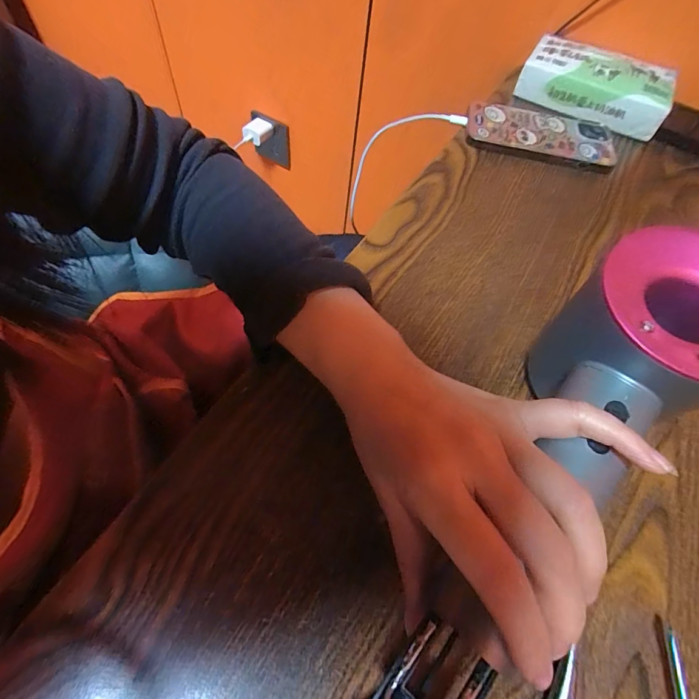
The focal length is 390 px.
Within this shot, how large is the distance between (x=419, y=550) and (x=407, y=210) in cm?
25.4

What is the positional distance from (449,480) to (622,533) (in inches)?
5.55

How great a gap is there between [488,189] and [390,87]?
361 millimetres

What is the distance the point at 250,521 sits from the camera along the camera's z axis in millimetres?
198

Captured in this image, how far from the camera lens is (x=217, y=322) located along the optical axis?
15.51 inches

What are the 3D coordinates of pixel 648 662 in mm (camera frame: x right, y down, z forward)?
(138, 145, 181)

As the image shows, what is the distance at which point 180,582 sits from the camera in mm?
182

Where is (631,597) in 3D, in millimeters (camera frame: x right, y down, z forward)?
(139, 123, 194)

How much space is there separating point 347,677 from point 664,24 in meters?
0.629

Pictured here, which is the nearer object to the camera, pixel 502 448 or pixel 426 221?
pixel 502 448

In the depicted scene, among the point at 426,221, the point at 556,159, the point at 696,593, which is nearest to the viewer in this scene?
the point at 696,593

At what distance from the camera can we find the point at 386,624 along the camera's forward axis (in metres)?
0.181

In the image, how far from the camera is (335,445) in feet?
0.731

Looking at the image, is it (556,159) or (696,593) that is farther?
(556,159)

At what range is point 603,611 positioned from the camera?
19.1 centimetres

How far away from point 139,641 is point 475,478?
0.527ft

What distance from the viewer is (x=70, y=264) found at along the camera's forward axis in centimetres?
49.6

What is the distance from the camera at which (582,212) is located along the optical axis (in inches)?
13.12

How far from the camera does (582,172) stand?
359 millimetres

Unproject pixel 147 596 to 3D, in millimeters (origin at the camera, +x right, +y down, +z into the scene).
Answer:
(-92, 112, 179)

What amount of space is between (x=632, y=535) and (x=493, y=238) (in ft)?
0.715

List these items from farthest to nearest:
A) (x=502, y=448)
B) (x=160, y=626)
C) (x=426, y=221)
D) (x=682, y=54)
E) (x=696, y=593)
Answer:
(x=682, y=54), (x=426, y=221), (x=696, y=593), (x=160, y=626), (x=502, y=448)

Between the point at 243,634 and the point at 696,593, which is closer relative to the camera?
the point at 243,634
